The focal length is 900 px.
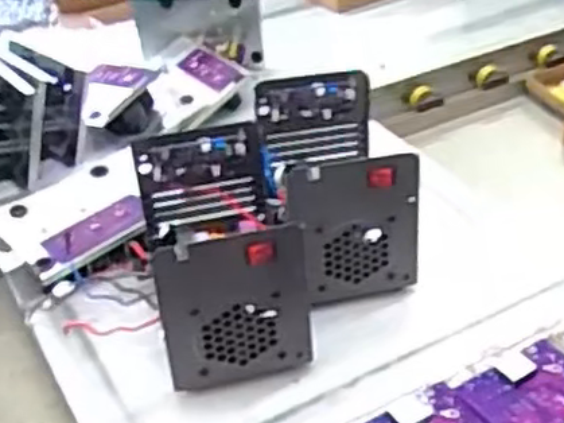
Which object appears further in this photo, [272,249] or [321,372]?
[321,372]

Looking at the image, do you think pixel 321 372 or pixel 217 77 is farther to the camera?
pixel 217 77

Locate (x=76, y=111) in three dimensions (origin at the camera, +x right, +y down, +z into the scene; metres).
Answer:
(-0.302, -0.148, 1.339)

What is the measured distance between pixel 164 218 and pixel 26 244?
0.177m

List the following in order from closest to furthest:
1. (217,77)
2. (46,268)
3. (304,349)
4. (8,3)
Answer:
(304,349) → (46,268) → (217,77) → (8,3)

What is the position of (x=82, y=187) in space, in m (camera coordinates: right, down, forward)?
(-0.259, -0.031, 1.190)

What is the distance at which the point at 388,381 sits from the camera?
3.037ft

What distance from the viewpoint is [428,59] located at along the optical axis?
1783 mm

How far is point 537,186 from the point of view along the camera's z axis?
1368 mm

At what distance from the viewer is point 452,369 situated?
93.3 centimetres

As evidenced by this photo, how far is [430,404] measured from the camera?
2.875 ft

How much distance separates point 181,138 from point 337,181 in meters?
0.183

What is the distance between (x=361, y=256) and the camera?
101.1 centimetres

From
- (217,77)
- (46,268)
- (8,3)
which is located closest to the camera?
(46,268)

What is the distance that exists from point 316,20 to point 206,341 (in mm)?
1036

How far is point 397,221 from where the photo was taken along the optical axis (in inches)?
39.19

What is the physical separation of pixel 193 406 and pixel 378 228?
27.6 cm

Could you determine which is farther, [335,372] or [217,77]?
[217,77]

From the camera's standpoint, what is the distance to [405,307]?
104.8 cm

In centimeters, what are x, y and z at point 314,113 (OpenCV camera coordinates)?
(4.1, -12.4, 113.3)

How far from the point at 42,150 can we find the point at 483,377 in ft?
2.445

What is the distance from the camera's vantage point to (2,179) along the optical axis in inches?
51.53

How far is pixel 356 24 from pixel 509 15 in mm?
306
